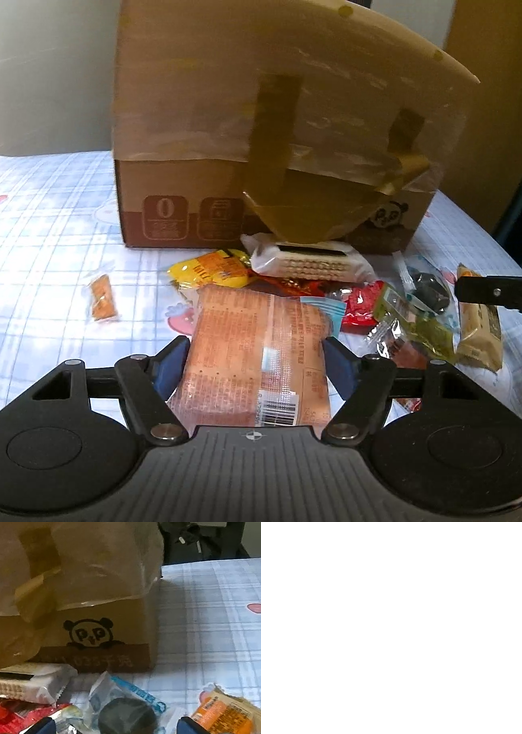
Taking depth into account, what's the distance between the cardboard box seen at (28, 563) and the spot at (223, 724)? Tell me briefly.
Looks like 0.190 m.

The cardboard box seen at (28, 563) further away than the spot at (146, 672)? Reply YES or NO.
NO.

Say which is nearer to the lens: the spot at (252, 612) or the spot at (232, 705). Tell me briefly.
Pretty sure it's the spot at (232, 705).

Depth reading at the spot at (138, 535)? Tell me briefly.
It's about 0.201 m away.

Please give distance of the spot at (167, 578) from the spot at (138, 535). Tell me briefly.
My estimate is 0.237 m.

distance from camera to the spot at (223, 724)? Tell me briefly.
Estimated at 0.173 m.

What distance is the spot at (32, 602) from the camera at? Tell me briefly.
It's 0.199 m away.

